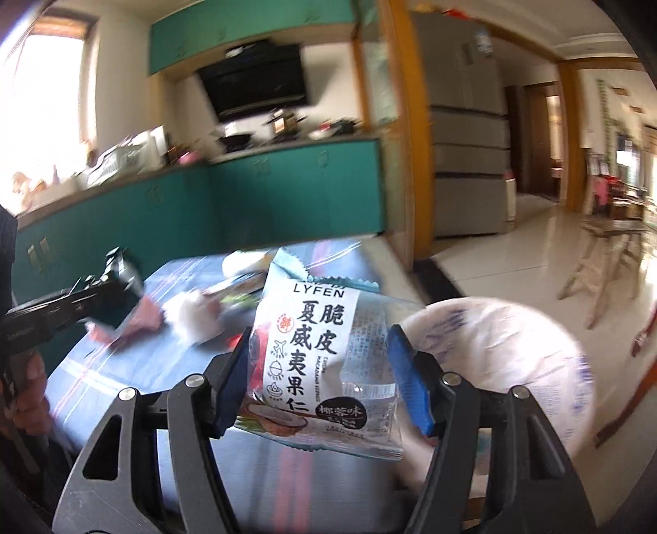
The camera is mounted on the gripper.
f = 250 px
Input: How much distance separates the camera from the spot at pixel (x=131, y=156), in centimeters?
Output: 90.6 centimeters.
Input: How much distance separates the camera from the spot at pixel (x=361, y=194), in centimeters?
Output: 178.8 centimeters.
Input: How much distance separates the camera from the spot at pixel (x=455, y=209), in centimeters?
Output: 163.4 centimeters.
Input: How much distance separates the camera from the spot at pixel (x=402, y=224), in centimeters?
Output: 142.6 centimeters.
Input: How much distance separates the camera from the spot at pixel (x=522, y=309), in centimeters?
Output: 28.4 centimeters.
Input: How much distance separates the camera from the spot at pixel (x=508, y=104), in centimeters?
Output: 277.9 centimeters.
